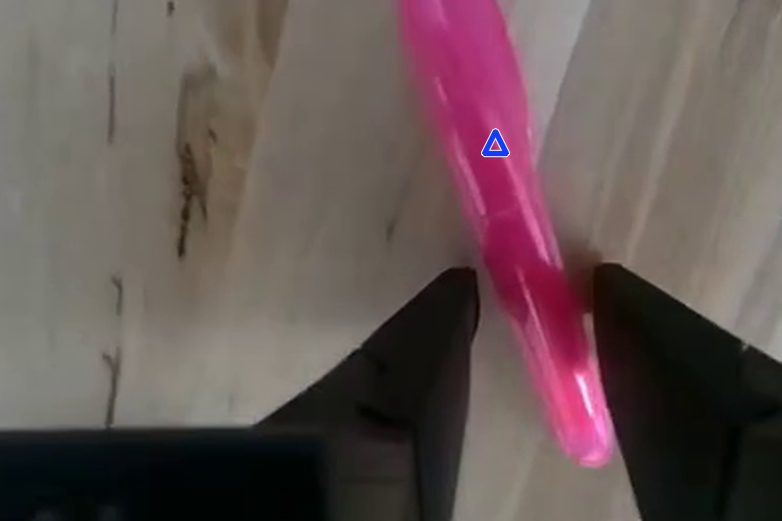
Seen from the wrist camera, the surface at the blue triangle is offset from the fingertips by 0.8 centimetres left.
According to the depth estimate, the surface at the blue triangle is 8.2 centimetres from the camera.
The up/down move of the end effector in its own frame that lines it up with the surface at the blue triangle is 3.1 centimetres up.
